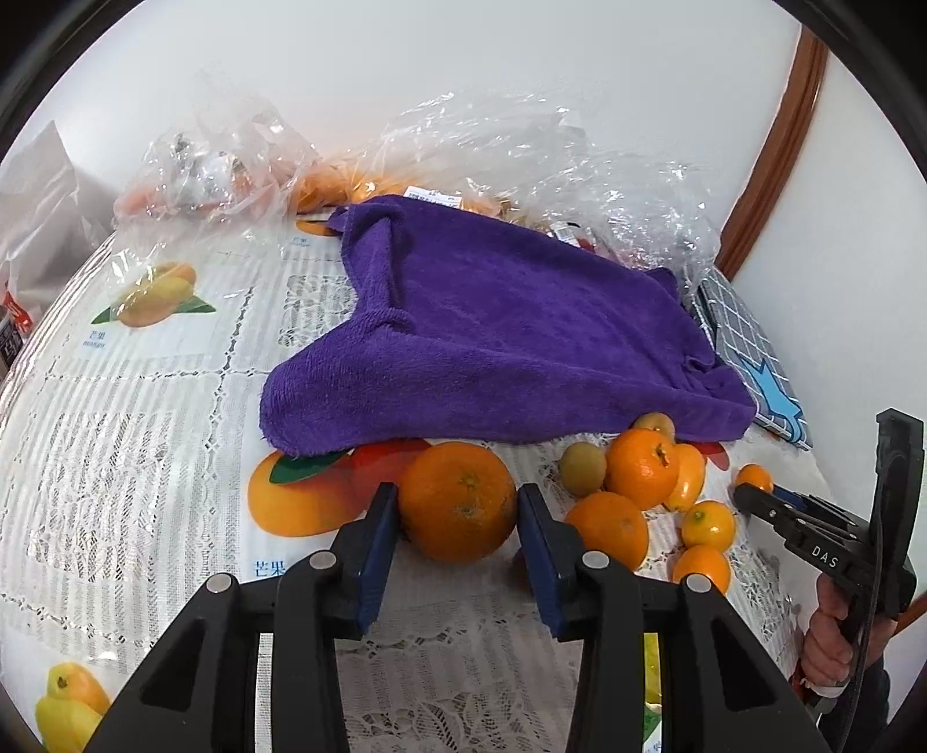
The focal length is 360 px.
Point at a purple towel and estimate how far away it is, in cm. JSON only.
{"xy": [484, 328], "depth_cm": 22.5}
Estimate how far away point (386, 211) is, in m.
0.224
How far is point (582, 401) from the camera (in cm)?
17.3
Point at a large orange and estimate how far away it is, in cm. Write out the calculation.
Pixel: (455, 490)
Opposite edges: (399, 502), (515, 502)
Span in pixels = 515 - 399 = 116 px
Physical span ≈ 3.7 cm
Distance = focal length * physical span / span in pixels = 360 * 3.7 / 116 = 11.5 cm
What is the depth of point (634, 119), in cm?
35.8
